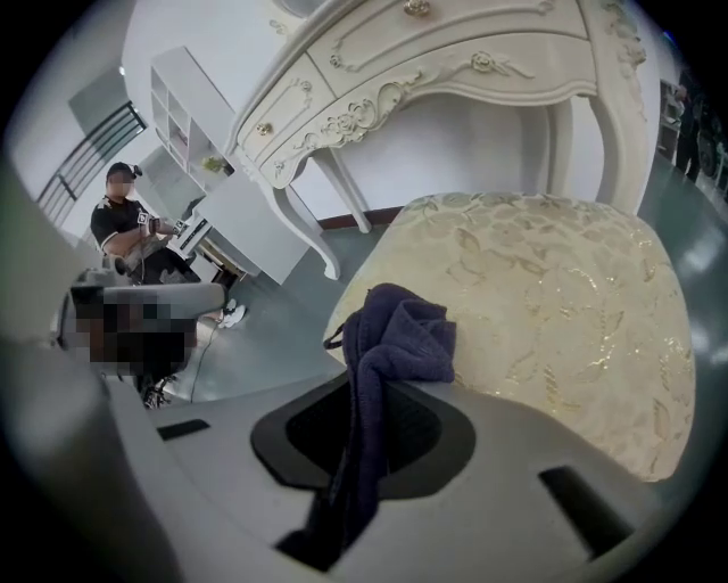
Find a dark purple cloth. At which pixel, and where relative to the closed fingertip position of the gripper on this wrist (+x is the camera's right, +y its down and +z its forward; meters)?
(391, 336), offset (0.022, -0.022, -0.005)

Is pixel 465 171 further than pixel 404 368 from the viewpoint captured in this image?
Yes

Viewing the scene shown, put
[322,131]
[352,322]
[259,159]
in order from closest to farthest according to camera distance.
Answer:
[352,322], [322,131], [259,159]

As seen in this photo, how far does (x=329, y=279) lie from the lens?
971mm

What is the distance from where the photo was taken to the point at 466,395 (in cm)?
6.6

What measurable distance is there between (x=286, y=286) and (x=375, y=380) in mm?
1231

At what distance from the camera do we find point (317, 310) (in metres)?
0.878

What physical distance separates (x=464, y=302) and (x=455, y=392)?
62 millimetres

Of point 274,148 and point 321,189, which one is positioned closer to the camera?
point 274,148

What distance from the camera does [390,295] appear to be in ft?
0.386

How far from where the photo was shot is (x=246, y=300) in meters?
1.407

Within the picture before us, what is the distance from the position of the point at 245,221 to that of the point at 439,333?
1242mm

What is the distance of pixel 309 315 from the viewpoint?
2.904ft

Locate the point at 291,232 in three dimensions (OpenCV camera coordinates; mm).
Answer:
(-558, -389, 1180)

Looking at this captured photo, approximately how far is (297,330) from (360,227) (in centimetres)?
70.7

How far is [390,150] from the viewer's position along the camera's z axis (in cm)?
64.1

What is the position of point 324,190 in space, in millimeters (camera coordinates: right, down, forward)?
(-278, -624, 1028)

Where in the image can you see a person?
(124,216)

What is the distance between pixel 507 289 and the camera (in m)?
0.098
